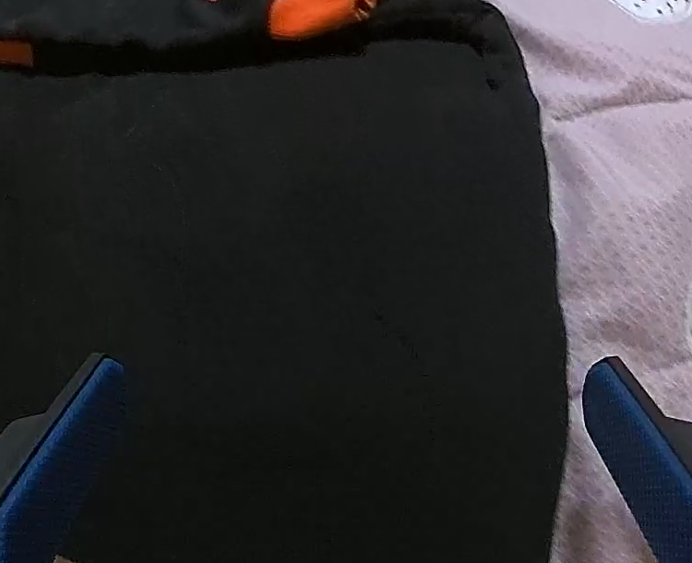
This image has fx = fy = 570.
depth reading for the spot at pixel (228, 200): 21.3 centimeters
point-to-point distance the spot at pixel (671, 169)–the spot at pixel (161, 524): 21.0 centimeters
range to the spot at pixel (187, 409): 17.3 centimeters
real distance the spot at pixel (228, 200) to the spot at pixel (187, 409): 8.3 centimeters
the spot at pixel (671, 169) distance to camera: 17.6 centimeters
measured distance the spot at pixel (347, 399) to the spot at pixel (566, 369): 6.3 centimeters
camera-to-spot at pixel (347, 399) distance: 16.3 centimeters
more distant: the spot at pixel (566, 369) or the spot at pixel (294, 336): the spot at pixel (294, 336)
